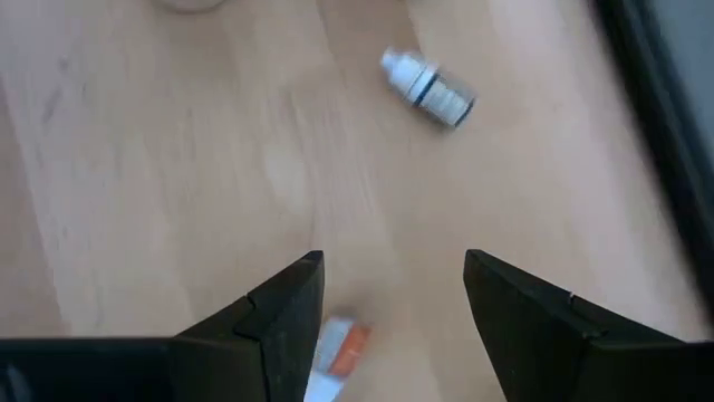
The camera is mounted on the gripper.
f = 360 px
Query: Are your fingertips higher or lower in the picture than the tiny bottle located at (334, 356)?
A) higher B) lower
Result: A
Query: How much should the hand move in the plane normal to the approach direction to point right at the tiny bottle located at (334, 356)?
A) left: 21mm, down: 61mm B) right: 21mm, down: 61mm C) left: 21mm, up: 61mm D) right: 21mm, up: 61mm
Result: A
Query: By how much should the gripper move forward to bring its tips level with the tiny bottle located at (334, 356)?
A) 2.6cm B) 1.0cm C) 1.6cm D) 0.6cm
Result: A
